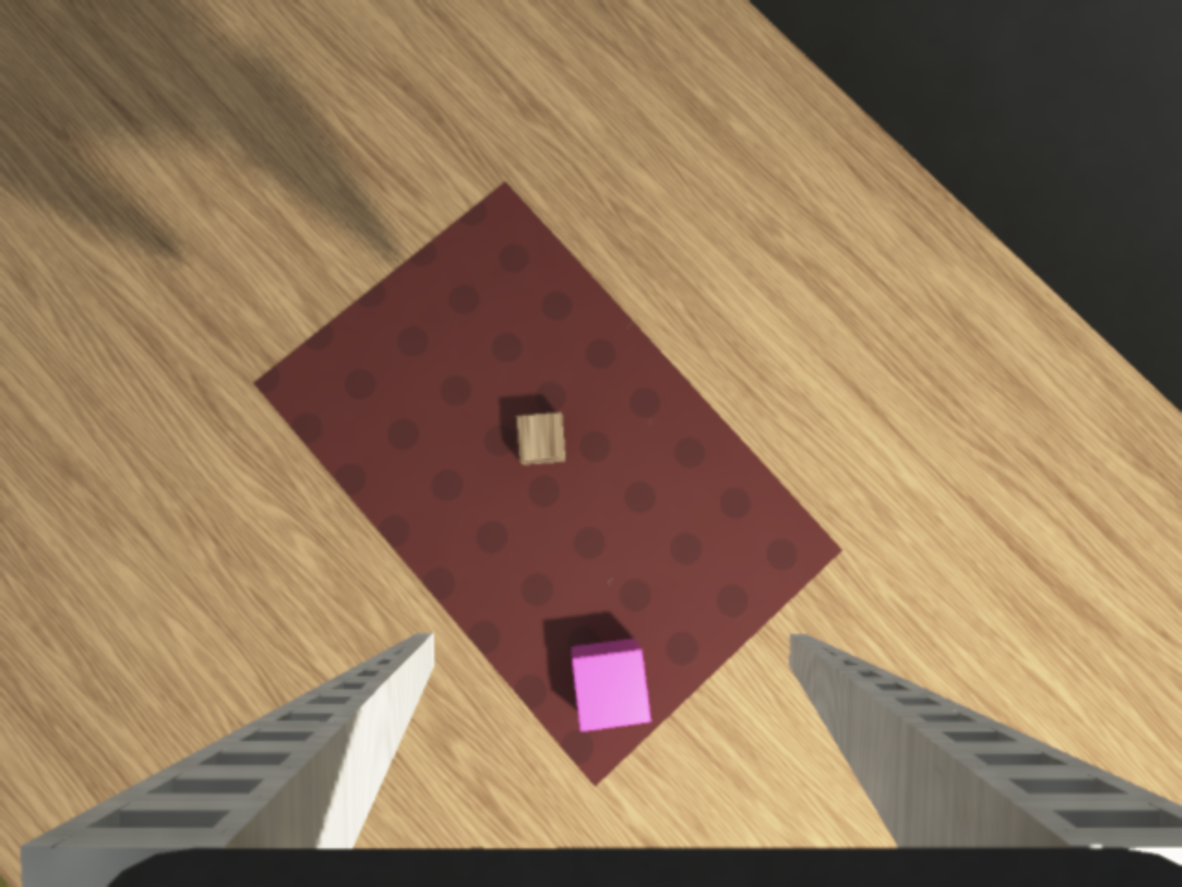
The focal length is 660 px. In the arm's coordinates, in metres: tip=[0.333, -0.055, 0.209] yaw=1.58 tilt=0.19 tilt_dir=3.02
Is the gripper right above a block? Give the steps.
Block: at (610, 684)
Going straight down, the gripper lands at: (583, 574)
Offset right in the image ≈ 0.014 m
Offset up in the image ≈ -0.062 m
Image right, in the arm's axes = (cos(yaw), sin(yaw)) = (cos(1.58), sin(1.58)) = (-0.009, 1.000)
Image up, in the arm's axes = (-sin(yaw), cos(yaw)) = (-1.000, -0.009)
Move = offset right × image right + offset up × image up = 0.014 × (-0.009, 1.000) + (-0.062) × (-1.000, -0.009) = (0.062, 0.015) m
Goal = tip + move = (0.333, -0.055) + (0.062, 0.015) = (0.395, -0.040) m
Length of the move = √(0.062² + 0.015²) = 0.064 m
Lined up (within 0.02 m)? 0.064 ≥ 0.02, so no
